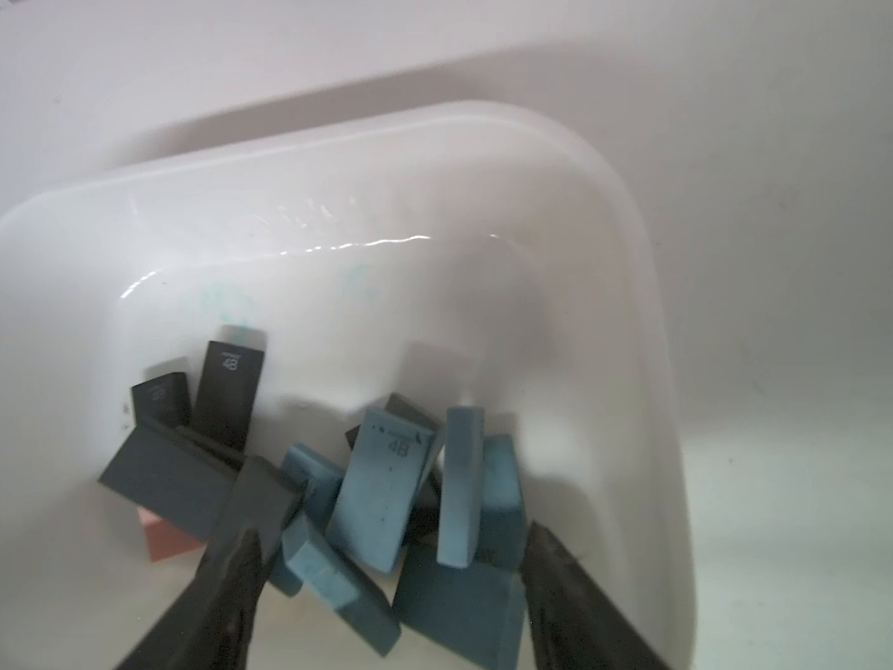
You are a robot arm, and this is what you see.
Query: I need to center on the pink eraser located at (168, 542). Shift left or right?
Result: left
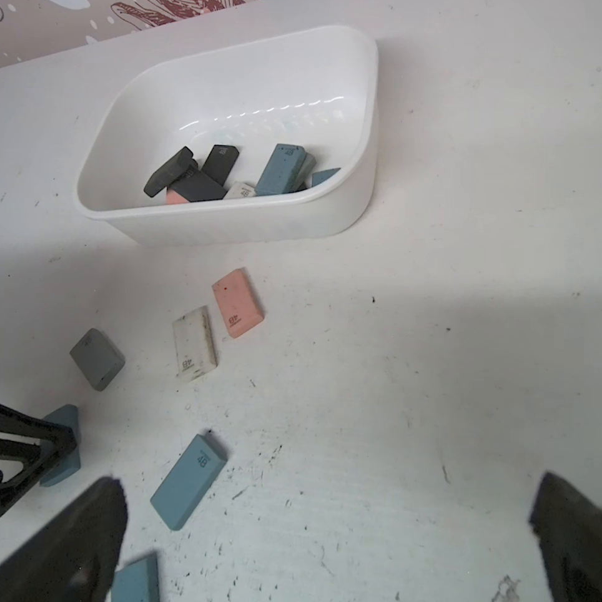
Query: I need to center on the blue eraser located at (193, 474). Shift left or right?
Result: left
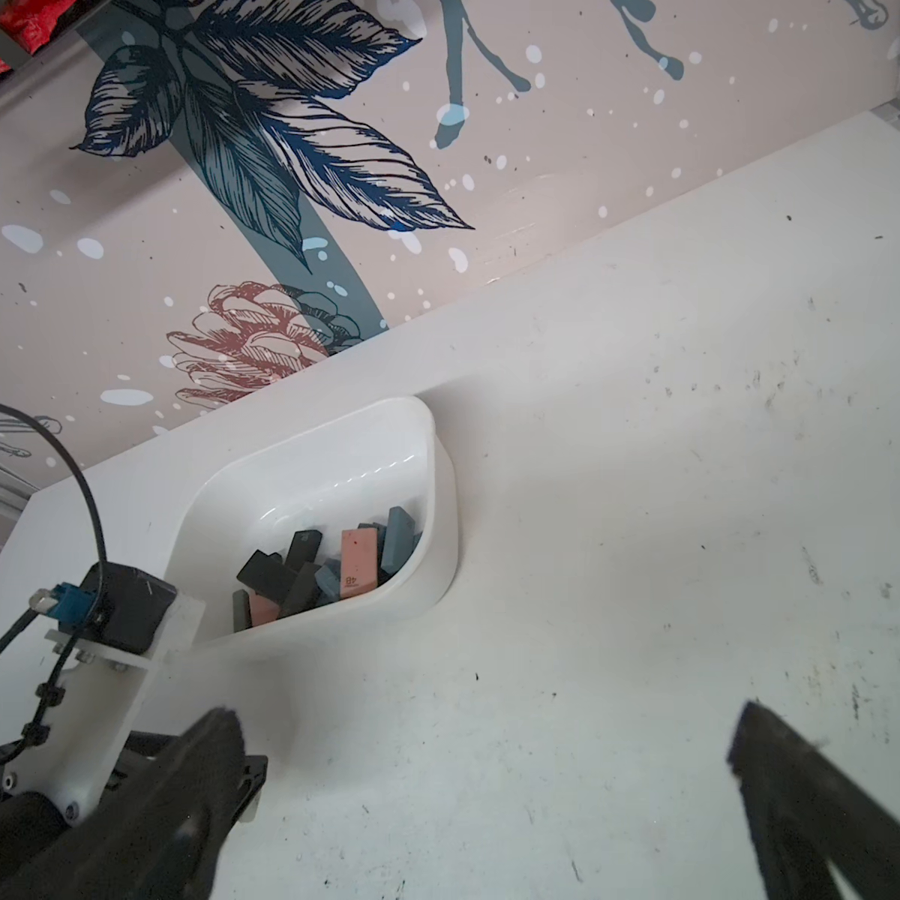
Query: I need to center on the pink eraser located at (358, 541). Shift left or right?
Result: left
